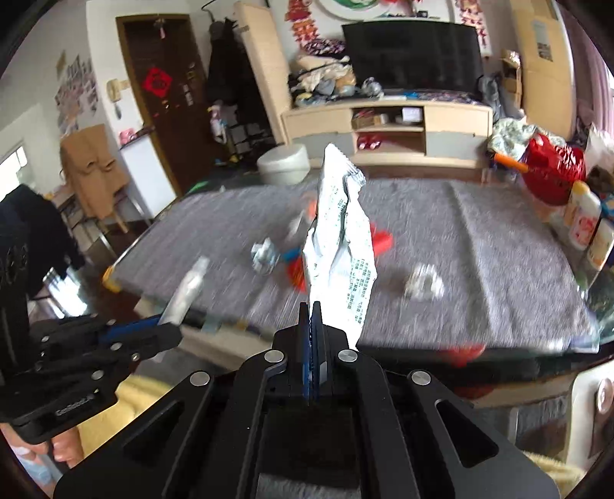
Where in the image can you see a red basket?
(552, 172)

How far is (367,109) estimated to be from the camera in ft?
4.586

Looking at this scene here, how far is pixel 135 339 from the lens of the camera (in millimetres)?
110

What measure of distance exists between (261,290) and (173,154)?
2.159m

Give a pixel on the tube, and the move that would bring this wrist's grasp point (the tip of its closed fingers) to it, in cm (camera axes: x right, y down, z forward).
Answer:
[187,288], offset (-8.3, -1.2, 1.9)

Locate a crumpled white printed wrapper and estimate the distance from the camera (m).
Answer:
[340, 238], 0.143 m

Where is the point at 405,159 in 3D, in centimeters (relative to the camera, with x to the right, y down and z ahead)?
(67.7, -64.1, 143.0)

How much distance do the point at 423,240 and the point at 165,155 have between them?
201.0 centimetres

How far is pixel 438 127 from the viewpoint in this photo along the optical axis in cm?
118.4

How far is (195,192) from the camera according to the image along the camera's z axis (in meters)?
0.777

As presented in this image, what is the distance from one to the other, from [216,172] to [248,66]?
1.147 meters

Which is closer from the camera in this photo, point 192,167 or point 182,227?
point 182,227

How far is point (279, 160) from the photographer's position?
132.8 cm

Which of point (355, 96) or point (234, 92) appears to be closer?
point (355, 96)

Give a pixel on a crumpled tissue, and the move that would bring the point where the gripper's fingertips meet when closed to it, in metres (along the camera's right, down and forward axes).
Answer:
[423,283], offset (0.139, 0.000, 0.129)

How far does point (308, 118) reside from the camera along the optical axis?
1466 mm

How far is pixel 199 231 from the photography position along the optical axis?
523 mm

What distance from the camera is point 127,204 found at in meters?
1.534

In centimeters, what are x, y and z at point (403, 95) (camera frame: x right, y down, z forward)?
(69.5, -112.3, 130.2)

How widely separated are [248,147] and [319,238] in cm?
233.3

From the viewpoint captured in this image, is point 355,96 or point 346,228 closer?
point 346,228
